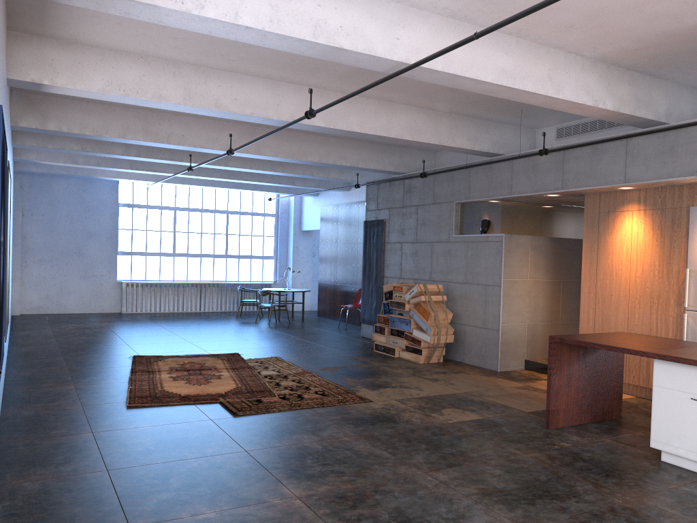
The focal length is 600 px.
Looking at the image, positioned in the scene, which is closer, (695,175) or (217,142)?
(695,175)

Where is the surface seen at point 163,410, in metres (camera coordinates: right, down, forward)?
(-2.26, 1.45, 6.46)

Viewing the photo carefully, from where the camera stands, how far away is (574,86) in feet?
21.4

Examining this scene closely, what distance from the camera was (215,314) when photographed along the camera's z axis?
16.7 meters

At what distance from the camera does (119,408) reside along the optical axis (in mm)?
6458

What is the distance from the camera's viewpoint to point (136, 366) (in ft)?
28.5

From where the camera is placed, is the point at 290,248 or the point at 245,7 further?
the point at 290,248

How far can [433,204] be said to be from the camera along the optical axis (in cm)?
1092

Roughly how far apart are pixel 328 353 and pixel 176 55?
5.60 m

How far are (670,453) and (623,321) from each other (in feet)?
9.98

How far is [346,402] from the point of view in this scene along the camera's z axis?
7.01m

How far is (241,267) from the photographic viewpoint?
18.3 m

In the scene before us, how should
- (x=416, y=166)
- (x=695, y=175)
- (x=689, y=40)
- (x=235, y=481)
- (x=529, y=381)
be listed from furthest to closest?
(x=416, y=166)
(x=529, y=381)
(x=695, y=175)
(x=689, y=40)
(x=235, y=481)

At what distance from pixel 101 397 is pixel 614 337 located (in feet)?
18.8

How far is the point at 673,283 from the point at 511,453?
3525mm

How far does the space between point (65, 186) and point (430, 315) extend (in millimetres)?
11148

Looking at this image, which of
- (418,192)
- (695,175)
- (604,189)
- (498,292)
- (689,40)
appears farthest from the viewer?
(418,192)

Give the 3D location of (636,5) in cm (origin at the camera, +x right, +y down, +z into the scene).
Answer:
(229, -234, 525)

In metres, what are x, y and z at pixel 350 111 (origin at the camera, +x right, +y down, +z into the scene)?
(-0.34, -2.28, 8.40)

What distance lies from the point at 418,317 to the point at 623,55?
5056mm

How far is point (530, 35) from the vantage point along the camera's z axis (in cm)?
600

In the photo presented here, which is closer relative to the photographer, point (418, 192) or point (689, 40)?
point (689, 40)

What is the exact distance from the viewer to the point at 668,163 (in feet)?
22.9
